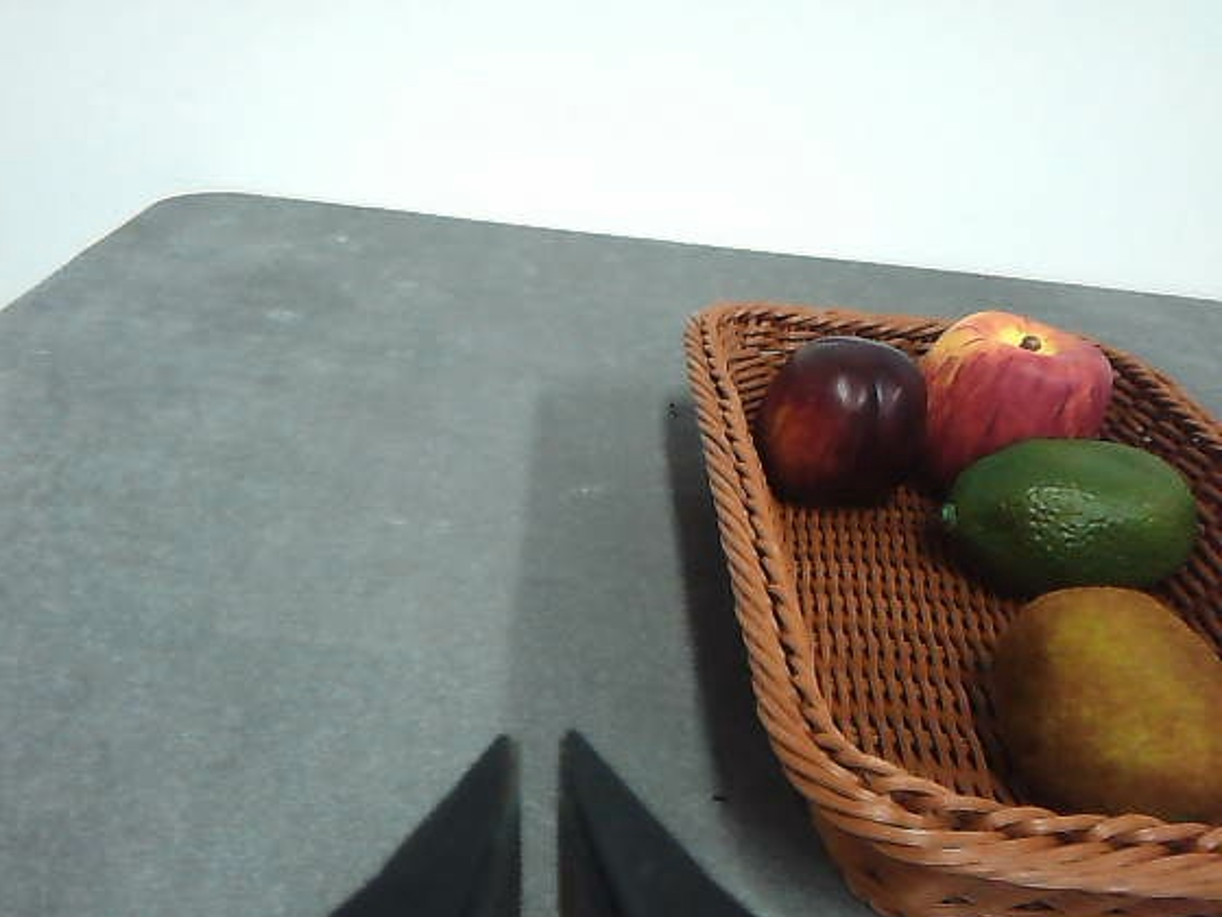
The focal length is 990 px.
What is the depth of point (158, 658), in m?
0.296
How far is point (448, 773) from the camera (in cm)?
26.9
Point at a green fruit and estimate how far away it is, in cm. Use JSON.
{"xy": [1070, 509], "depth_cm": 32.4}
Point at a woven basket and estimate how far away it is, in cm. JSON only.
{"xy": [786, 634], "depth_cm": 23.7}
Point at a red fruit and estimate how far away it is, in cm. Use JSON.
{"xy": [1009, 383], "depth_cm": 36.2}
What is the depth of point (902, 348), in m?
0.419
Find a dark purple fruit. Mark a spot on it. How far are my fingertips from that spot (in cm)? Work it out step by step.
Where the fingertips would meet: at (548, 763), depth ≈ 12.3 cm
Dark purple fruit: at (843, 418), depth ≈ 36.1 cm
Ahead = object depth - fingertip depth = 36.1 - 12.3 = 23.8 cm
Right of the fingertips ≈ 10.9 cm
Down from the fingertips ≈ -6.9 cm
Total distance = √(ahead² + right² + down²) = √(23.8² + 10.9² + (-6.9)²) = 27.1 cm
